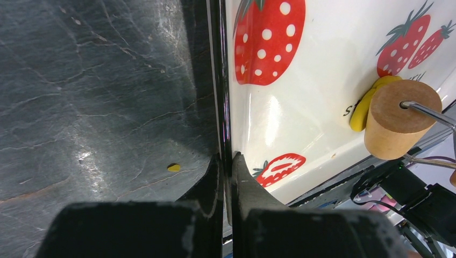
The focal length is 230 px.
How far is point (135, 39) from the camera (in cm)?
8.2
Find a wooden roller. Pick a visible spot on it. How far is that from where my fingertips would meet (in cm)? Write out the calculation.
Where the fingertips would meet: at (228, 158), depth ≈ 14.9 cm
Wooden roller: at (398, 126), depth ≈ 16.9 cm
Forward = object depth − fingertip depth = 16.9 − 14.9 = 2.0 cm
Right of the fingertips ≈ 12.4 cm
Down from the fingertips ≈ -2.1 cm
Straight-line distance = √(forward² + right² + down²) = √(2.0² + 12.4² + (-2.1)²) = 12.7 cm
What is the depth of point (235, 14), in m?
0.090
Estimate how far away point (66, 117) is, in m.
0.089
